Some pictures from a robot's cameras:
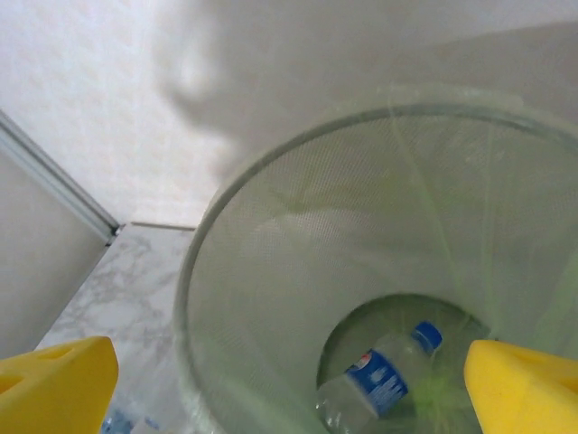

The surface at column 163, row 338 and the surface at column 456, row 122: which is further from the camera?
The surface at column 163, row 338
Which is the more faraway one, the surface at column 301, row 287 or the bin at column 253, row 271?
The surface at column 301, row 287
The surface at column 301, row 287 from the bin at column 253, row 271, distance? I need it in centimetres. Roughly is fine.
8 centimetres
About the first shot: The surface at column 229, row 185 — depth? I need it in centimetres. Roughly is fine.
28 centimetres
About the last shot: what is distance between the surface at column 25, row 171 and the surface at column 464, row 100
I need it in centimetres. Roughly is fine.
77 centimetres
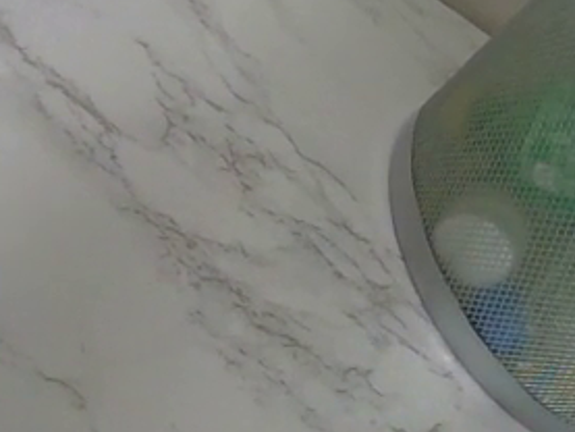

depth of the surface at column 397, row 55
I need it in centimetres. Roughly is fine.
47 centimetres
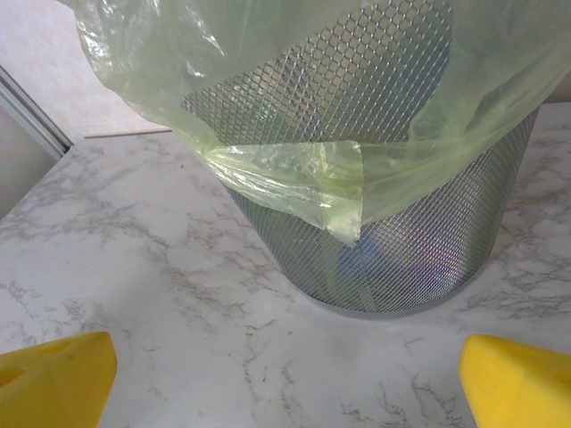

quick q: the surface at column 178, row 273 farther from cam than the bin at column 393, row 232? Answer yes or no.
Yes
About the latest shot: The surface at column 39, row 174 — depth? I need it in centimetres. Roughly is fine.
74 centimetres
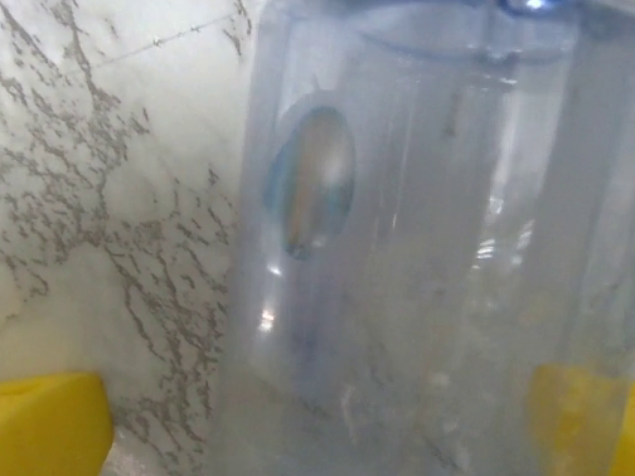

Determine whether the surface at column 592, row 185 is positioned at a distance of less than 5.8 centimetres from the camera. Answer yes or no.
No
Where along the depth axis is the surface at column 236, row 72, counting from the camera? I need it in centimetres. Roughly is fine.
8 centimetres
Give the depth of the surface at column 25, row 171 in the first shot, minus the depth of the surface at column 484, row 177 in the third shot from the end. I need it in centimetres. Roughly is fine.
34 centimetres
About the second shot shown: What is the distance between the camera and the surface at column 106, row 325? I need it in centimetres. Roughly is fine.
27 centimetres
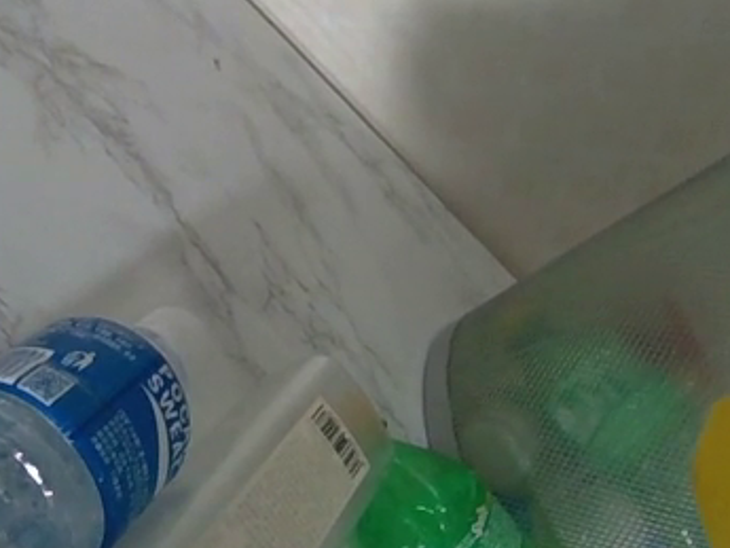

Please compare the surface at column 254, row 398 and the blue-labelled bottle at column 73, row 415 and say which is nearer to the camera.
The blue-labelled bottle at column 73, row 415
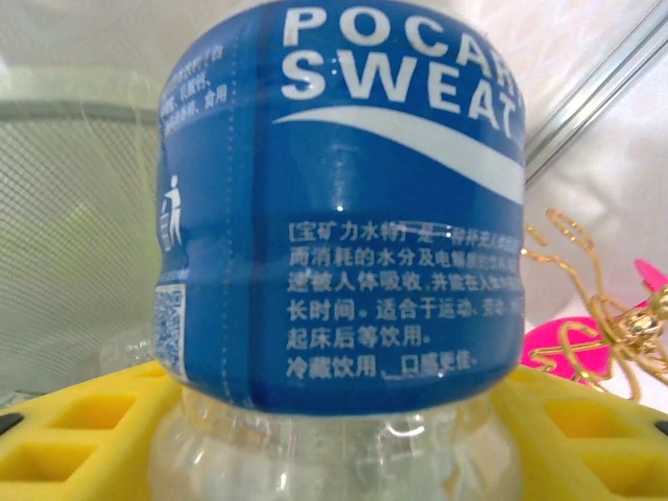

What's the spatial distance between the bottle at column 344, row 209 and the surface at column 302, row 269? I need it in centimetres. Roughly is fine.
1 centimetre
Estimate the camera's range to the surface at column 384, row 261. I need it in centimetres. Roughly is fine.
6 centimetres
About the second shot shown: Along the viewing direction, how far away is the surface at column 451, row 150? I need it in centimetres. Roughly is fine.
37 centimetres
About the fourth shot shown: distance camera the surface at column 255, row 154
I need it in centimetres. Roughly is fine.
9 centimetres
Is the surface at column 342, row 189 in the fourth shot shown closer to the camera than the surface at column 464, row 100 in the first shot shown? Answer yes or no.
Yes
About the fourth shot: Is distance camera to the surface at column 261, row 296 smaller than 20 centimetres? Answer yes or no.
Yes
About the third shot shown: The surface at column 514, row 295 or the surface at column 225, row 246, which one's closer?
The surface at column 514, row 295
